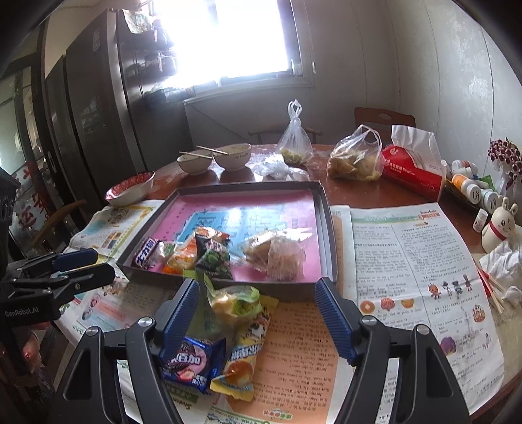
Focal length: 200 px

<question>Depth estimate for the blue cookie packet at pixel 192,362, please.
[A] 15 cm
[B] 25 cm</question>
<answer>A</answer>
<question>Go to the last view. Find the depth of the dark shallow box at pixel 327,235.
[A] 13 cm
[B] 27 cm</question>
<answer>B</answer>
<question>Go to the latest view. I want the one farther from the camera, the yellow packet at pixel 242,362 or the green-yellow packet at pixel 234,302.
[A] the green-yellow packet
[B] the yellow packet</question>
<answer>A</answer>
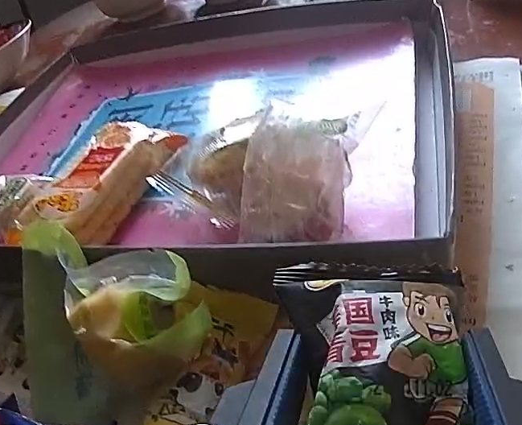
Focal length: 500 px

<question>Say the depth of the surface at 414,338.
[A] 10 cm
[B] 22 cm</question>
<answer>A</answer>
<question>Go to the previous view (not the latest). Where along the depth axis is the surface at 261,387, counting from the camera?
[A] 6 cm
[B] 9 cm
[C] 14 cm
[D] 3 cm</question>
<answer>C</answer>
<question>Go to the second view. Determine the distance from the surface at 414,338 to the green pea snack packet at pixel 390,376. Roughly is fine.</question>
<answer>1 cm.</answer>
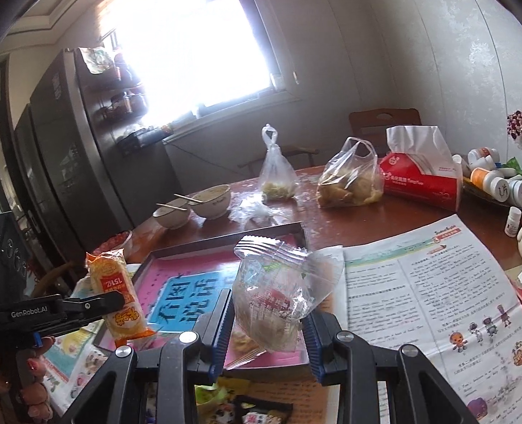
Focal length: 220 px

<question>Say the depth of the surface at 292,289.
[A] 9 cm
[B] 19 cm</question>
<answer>A</answer>
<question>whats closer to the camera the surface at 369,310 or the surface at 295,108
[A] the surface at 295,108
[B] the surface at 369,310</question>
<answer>B</answer>
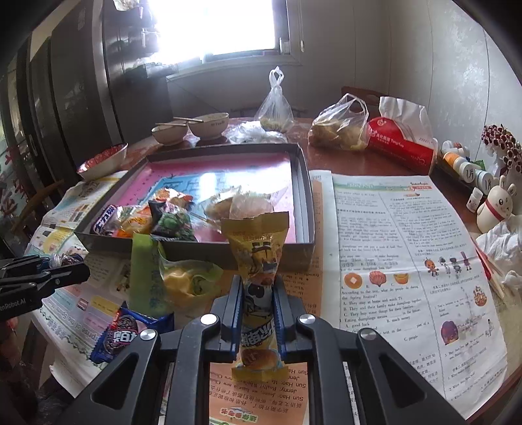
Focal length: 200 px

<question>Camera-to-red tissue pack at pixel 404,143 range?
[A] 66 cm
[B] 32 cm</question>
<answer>B</answer>
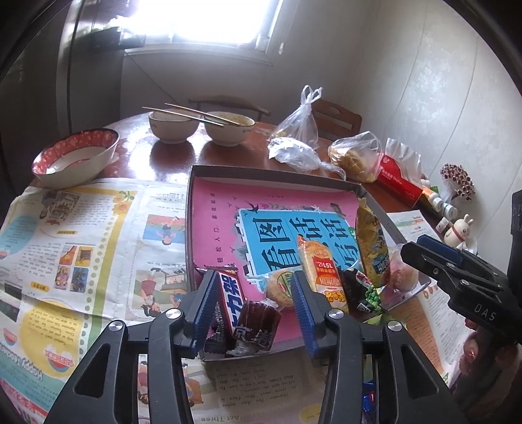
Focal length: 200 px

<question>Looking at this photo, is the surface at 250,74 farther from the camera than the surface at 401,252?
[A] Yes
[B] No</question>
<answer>A</answer>
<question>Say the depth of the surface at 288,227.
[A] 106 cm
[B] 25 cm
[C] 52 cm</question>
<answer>B</answer>
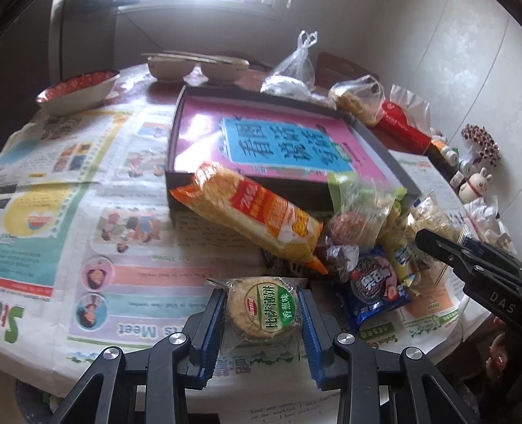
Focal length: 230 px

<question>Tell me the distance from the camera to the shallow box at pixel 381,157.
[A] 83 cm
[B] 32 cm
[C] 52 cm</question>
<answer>B</answer>
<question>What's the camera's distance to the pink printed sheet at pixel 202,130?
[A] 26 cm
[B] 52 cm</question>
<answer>A</answer>
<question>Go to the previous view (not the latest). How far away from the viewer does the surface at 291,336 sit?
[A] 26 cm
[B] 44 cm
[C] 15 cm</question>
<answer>C</answer>
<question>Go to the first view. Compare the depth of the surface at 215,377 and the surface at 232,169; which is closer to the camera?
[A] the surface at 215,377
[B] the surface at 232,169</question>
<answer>A</answer>
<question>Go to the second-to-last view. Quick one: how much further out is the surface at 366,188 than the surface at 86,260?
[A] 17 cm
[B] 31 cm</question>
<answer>B</answer>
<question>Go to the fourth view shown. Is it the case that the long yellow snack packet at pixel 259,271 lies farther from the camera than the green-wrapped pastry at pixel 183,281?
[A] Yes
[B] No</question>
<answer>B</answer>
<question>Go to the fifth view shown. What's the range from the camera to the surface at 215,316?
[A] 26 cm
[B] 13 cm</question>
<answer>B</answer>
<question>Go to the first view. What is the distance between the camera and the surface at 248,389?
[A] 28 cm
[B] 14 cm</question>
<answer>B</answer>
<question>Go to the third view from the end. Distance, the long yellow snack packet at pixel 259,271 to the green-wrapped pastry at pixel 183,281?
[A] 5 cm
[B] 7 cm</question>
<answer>B</answer>
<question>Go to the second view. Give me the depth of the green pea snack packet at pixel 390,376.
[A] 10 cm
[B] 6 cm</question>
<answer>A</answer>
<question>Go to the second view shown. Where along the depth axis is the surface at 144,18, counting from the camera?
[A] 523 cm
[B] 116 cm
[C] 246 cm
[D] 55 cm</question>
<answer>D</answer>
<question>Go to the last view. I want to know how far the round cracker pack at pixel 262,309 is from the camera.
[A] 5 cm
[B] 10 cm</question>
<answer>B</answer>
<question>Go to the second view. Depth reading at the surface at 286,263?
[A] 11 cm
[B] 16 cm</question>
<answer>B</answer>
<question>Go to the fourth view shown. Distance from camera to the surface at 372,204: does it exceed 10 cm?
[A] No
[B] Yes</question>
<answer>B</answer>
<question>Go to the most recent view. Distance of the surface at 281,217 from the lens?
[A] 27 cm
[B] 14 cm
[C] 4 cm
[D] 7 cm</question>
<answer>B</answer>
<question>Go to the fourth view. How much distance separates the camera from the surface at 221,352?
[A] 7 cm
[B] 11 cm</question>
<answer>A</answer>
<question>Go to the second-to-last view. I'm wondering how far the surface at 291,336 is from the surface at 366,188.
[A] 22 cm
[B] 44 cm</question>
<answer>B</answer>
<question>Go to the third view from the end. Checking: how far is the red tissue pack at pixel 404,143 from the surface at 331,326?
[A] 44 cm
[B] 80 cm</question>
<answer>A</answer>
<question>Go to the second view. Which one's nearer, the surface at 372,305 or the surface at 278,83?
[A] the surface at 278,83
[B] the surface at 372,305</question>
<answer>B</answer>
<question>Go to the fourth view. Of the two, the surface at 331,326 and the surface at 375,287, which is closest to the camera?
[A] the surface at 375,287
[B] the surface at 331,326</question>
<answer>B</answer>
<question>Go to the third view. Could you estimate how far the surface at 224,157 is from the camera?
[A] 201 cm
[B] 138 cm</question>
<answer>B</answer>
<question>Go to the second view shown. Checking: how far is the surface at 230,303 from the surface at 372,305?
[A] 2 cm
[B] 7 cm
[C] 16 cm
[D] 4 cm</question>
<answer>B</answer>
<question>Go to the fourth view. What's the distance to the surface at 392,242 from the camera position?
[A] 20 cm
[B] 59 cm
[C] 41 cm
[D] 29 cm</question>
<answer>A</answer>
